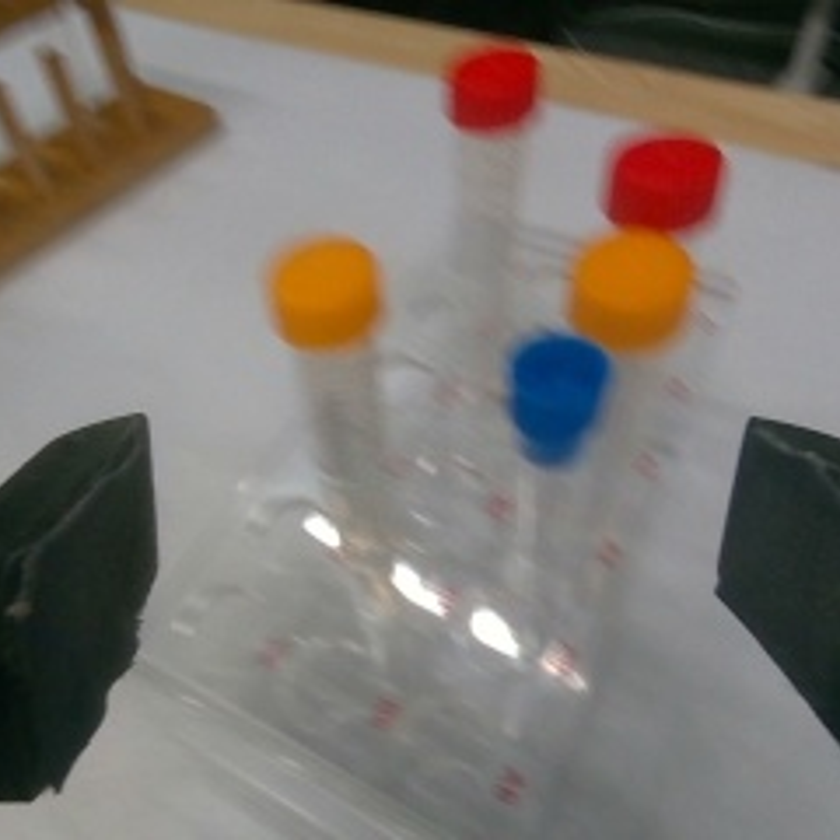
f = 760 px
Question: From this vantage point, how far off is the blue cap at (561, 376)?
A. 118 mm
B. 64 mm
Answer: A

